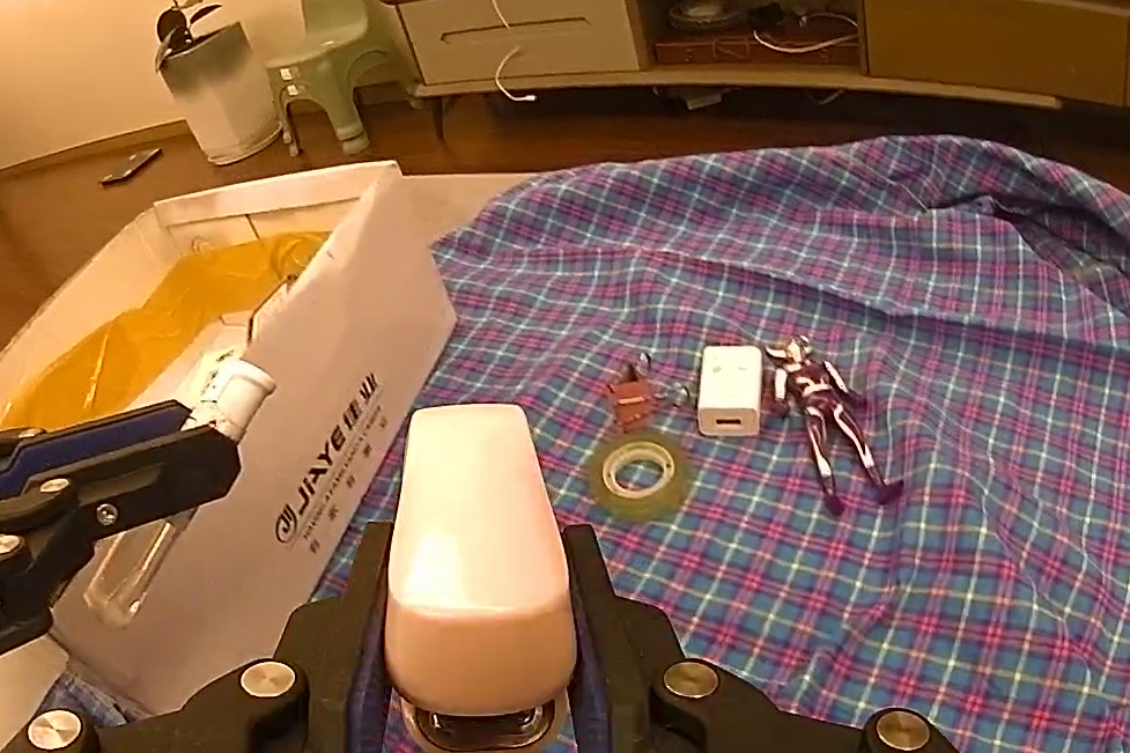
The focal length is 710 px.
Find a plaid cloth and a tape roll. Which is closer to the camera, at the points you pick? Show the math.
Plaid cloth: at (1032, 612), depth ≈ 19.2 cm
Tape roll: at (665, 496), depth ≈ 31.3 cm
Comparison: 19.2 < 31.3
Closer to the camera: plaid cloth
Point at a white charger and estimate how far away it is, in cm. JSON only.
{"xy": [730, 397], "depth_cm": 32.6}
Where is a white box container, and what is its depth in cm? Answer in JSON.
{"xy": [357, 334], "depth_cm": 35.7}
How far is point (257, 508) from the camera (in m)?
0.29
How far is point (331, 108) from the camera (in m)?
1.95
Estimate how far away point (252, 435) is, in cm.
28.8
